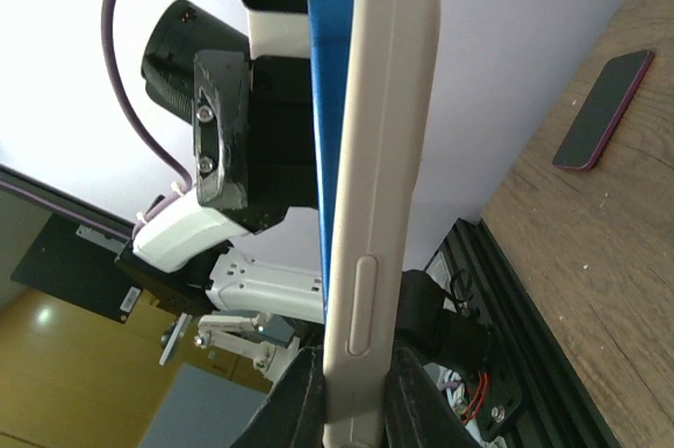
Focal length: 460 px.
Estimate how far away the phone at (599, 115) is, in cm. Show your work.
True size ≈ 14.6 cm
Edge pixels: (570, 168), (634, 53)
Size in the image = √((634 - 570)² + (168 - 53)²) = 132 px
Depth = focal length · true size / size in the image = 460 · 14.6 / 132 = 50.9 cm
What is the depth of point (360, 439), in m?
0.08
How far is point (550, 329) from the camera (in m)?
0.45
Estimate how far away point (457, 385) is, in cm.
54.3
